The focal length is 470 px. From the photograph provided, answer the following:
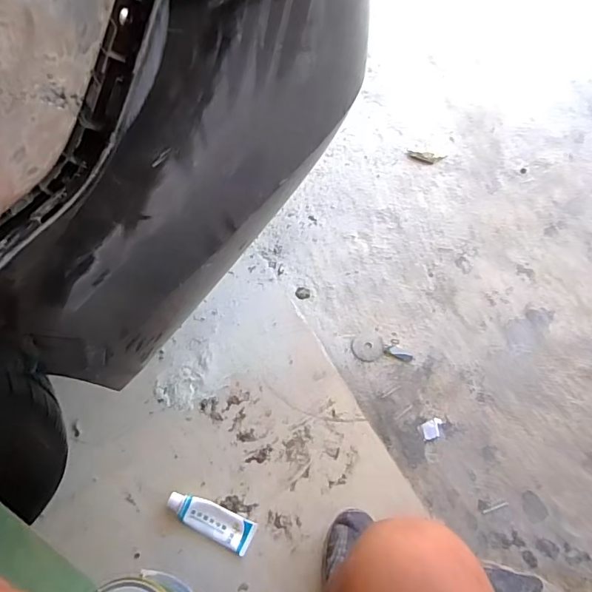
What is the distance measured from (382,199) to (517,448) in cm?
66.3

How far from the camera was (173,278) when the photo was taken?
53.5 centimetres

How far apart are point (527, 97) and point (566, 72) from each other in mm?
153

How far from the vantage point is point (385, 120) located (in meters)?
1.382

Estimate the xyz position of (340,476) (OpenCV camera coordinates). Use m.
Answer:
(0.082, 0.330, 0.860)

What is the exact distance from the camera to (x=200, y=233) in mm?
539

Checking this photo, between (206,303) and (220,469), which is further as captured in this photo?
(206,303)

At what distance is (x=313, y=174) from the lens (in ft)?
4.175

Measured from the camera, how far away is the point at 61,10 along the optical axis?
1.055ft

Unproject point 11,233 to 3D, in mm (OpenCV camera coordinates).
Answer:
(-224, -49, 372)

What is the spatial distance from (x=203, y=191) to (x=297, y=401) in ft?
1.792

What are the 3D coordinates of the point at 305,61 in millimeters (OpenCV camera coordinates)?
(11, -263, 529)

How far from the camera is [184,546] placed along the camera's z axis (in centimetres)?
80.4

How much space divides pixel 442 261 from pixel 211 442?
653 mm

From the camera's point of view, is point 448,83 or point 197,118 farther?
point 448,83

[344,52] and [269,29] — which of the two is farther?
[344,52]

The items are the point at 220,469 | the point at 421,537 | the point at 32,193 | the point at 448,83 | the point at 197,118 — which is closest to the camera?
the point at 421,537

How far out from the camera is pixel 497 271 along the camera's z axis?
1086 mm

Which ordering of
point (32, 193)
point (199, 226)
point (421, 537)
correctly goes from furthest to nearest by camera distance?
1. point (199, 226)
2. point (32, 193)
3. point (421, 537)

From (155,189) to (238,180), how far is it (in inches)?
4.97

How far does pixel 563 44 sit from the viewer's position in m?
1.491

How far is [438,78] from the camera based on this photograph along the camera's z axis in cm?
148.9

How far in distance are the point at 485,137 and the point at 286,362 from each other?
0.867m
